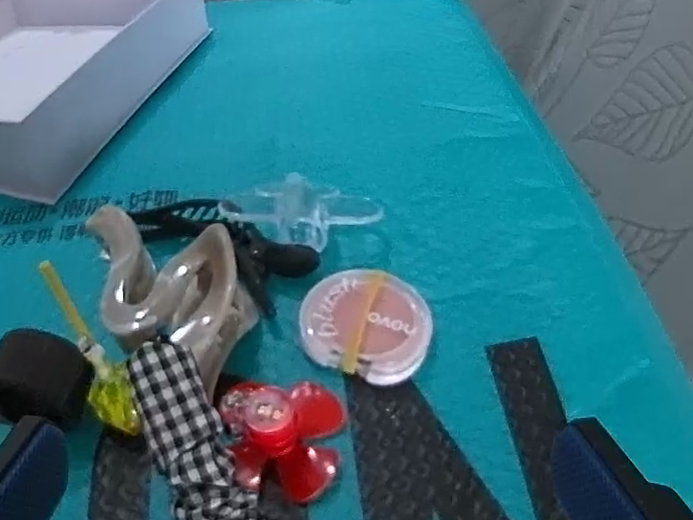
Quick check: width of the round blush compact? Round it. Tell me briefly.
That'd be about 6 centimeters.

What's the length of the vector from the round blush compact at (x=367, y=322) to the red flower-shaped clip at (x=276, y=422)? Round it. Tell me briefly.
Straight line: 6 centimeters.

